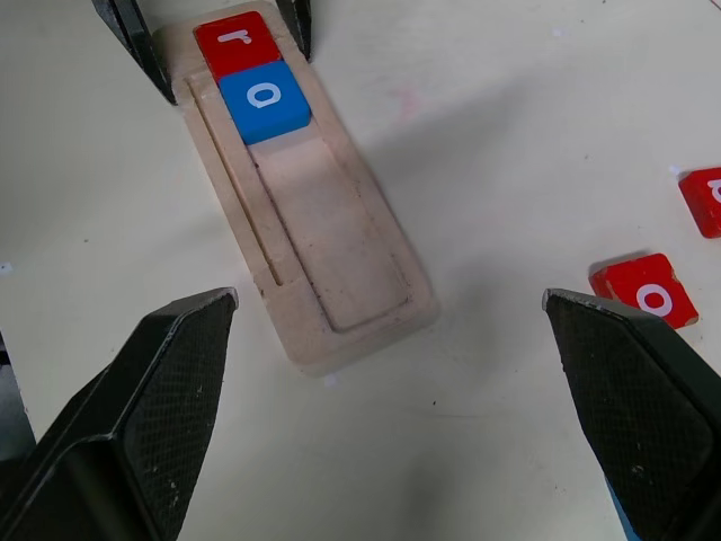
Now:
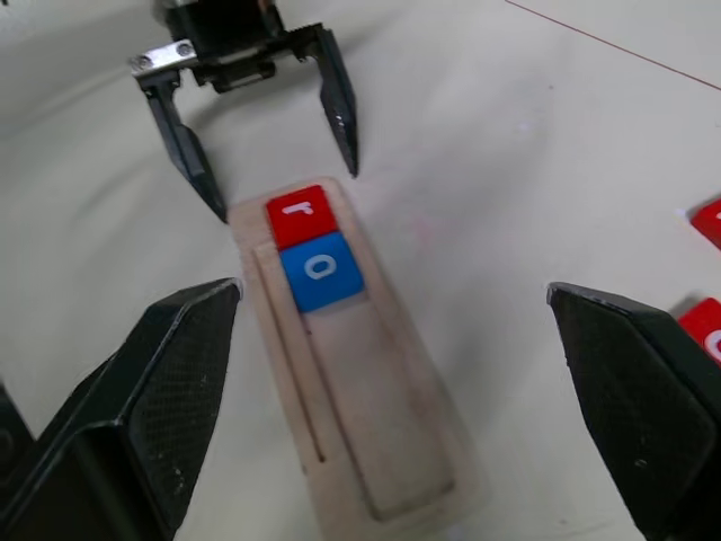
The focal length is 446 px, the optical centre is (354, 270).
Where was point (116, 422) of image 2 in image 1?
on the gripper
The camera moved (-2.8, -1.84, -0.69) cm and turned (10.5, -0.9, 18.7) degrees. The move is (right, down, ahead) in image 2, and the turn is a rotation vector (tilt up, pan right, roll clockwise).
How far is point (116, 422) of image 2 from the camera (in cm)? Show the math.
Same point in image 1: it moves with the camera, so can't triangulate
Depth ~ 5.5 cm
